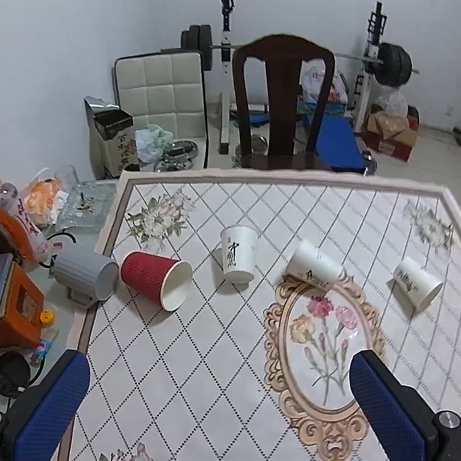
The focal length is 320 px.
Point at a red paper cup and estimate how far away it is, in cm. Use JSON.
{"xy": [164, 280], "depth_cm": 48.3}
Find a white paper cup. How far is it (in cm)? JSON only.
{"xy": [239, 241], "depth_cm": 54.9}
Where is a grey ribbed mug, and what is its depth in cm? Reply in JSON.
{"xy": [84, 271], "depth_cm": 50.6}
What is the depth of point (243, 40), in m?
1.829
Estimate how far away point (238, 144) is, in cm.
207.1
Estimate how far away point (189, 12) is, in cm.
165.9
